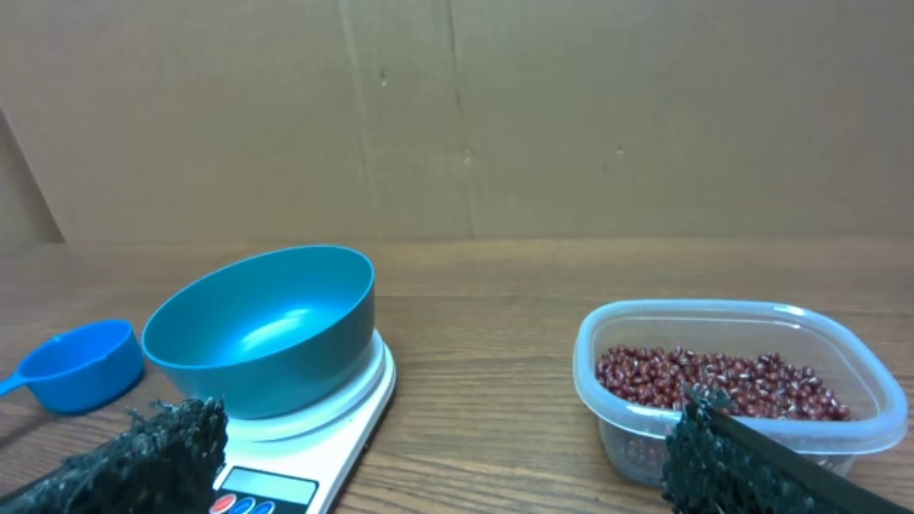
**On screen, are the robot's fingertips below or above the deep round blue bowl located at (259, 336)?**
The robot's fingertips appear below the deep round blue bowl located at (259, 336) in the photo.

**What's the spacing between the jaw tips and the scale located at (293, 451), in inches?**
The scale located at (293, 451) is 10.2in away.

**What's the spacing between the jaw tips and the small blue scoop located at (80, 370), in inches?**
The small blue scoop located at (80, 370) is 17.1in away.

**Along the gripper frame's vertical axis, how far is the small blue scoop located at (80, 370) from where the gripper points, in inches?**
In the gripper's own frame, the vertical correction needed to align with the small blue scoop located at (80, 370) is 7.0in down.

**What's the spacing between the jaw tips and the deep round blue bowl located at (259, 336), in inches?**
The deep round blue bowl located at (259, 336) is 14.0in away.

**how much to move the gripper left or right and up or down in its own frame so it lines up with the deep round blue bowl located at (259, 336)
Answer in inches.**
The in-plane displacement from the gripper axis to the deep round blue bowl located at (259, 336) amounts to 6.8in left and 6.4in down.

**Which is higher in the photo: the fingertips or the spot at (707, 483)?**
The fingertips are higher in the photo.

